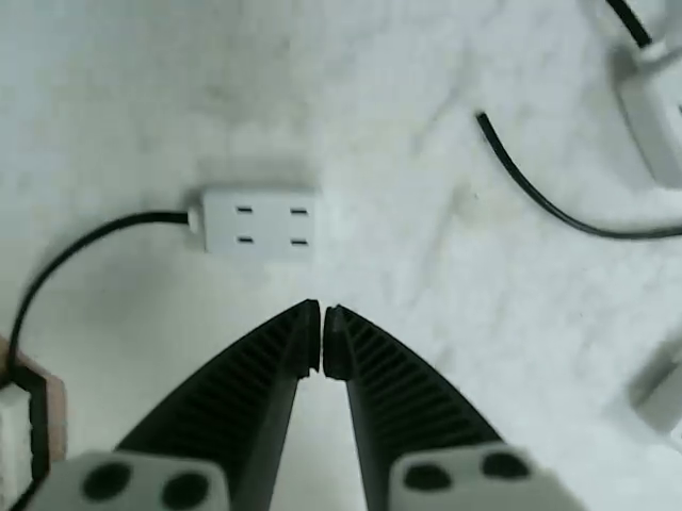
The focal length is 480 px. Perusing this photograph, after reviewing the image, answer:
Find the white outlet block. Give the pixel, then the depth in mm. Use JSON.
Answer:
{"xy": [256, 224], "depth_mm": 190}

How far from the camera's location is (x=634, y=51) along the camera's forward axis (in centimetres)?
19.6

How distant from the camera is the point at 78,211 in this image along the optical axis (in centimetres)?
21.0

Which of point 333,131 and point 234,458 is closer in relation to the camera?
point 234,458

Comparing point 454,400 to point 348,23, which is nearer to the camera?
point 454,400

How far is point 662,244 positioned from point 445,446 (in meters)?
0.180

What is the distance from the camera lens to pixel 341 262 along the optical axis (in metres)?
0.214

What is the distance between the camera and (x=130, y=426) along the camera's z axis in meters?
0.229

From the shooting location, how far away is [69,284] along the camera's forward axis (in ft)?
0.709

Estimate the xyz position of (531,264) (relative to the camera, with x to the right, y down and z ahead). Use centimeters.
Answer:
(8.0, 0.4, 21.4)

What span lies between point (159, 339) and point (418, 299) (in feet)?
0.393

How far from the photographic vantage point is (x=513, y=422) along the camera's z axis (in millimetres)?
228

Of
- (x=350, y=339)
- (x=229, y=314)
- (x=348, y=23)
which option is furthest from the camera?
(x=229, y=314)

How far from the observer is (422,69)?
7.80 inches

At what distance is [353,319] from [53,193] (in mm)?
159

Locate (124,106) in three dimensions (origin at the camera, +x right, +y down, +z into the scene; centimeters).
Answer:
(-9.5, -6.2, 20.1)

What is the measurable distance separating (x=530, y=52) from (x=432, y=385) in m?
0.157

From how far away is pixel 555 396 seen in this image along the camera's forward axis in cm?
22.6
